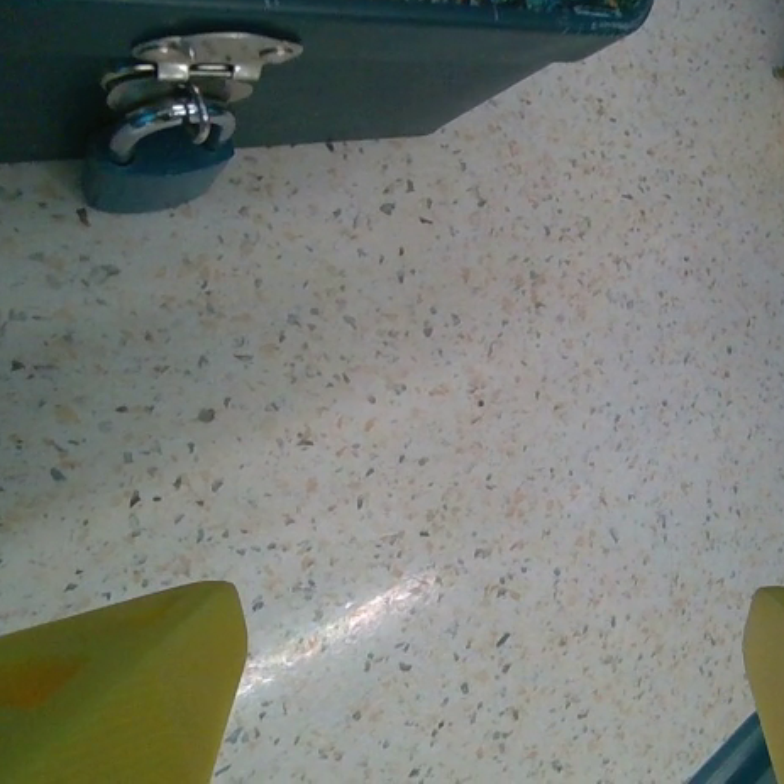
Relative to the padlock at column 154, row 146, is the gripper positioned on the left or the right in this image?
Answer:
right
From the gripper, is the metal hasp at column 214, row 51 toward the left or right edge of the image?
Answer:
left
